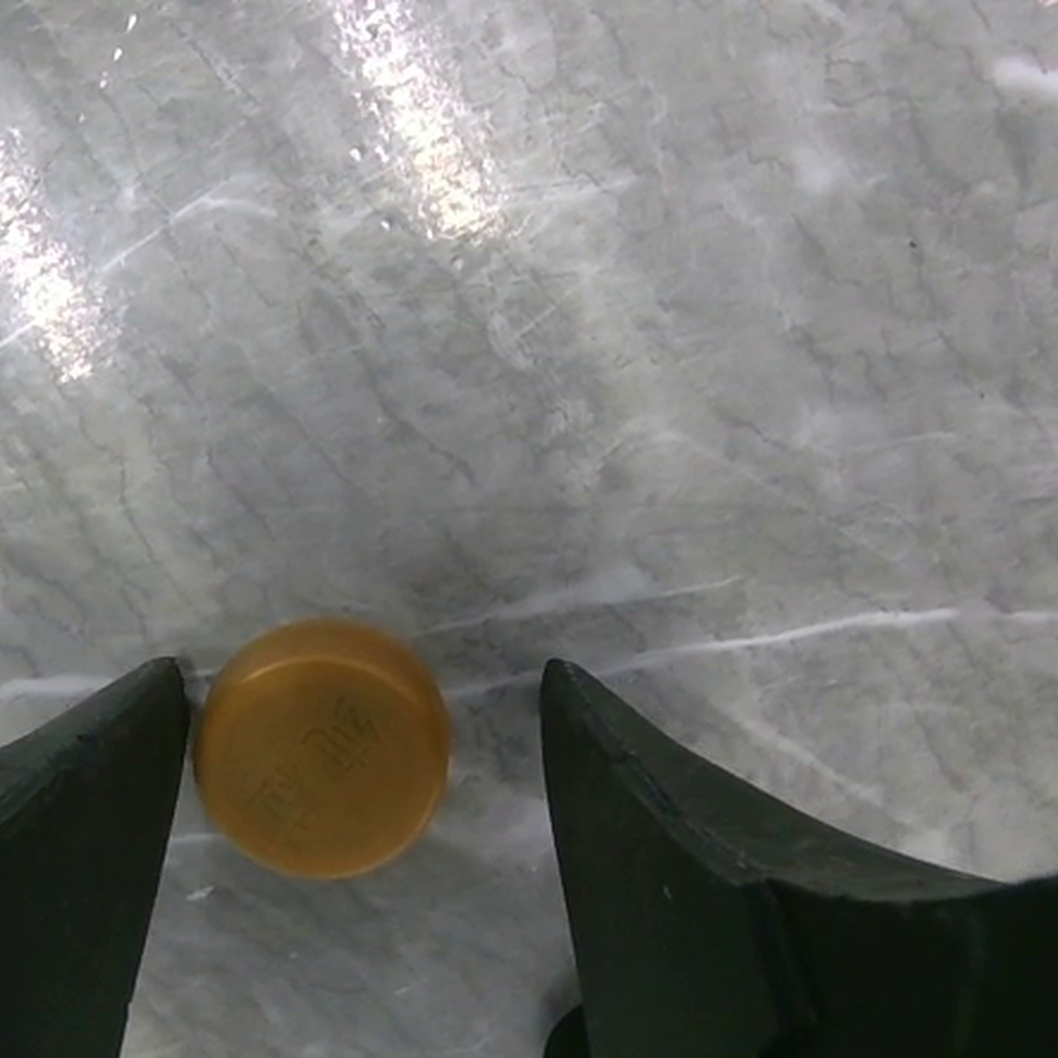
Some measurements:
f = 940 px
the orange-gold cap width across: 39mm.
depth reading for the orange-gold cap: 142mm.
